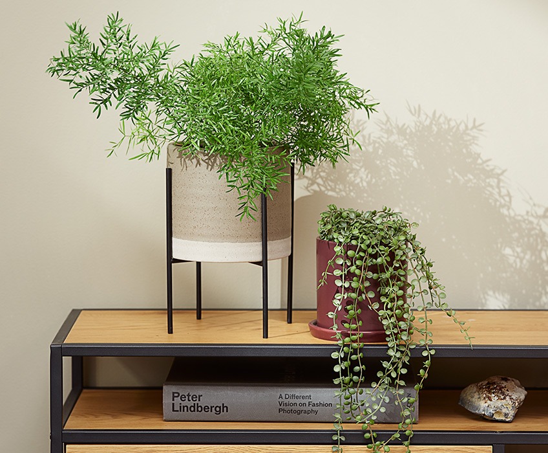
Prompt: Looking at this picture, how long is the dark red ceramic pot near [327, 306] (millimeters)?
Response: 162 millimeters end to end.

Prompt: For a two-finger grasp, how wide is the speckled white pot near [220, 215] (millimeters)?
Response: It measures about 185 millimeters.

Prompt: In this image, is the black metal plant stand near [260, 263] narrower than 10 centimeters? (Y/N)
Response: N

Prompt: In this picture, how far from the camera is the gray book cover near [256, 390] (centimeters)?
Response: It's about 144.8 centimeters away.

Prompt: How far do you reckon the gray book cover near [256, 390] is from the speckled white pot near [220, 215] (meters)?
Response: Around 0.256 meters.

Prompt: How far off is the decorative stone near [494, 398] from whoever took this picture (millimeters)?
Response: Estimated at 1465 millimeters.

